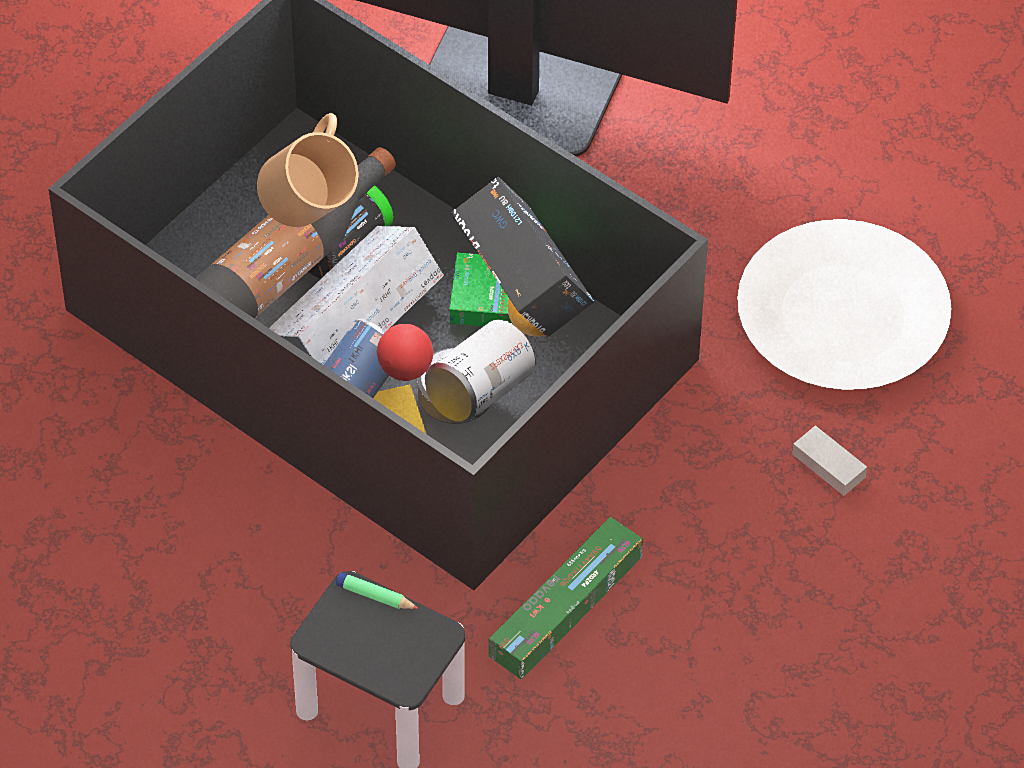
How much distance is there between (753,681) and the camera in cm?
415.0

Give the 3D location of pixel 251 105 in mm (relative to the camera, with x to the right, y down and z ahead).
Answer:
(-301, -322, 4514)

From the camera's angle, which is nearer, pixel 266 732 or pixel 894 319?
pixel 266 732

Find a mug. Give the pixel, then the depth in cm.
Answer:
(308, 177), 432.1 cm

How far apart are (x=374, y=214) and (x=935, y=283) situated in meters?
0.64

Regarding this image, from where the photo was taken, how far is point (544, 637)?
4136 mm

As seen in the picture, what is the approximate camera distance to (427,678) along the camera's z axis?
3998 mm

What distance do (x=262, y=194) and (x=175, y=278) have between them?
6.19 inches

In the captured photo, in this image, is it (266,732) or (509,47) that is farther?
(509,47)

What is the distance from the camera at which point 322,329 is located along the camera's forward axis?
169.63 inches

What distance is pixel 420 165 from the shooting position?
14.785ft

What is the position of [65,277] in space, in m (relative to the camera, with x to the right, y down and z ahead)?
(-0.501, -0.119, 4.378)

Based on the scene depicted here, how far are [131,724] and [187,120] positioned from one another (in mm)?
721

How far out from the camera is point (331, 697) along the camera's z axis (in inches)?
162.79

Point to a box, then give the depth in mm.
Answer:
(361,290), 4339 mm

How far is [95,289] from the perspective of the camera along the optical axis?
14.259 feet

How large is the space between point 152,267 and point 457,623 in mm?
530

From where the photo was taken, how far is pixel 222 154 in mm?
4521
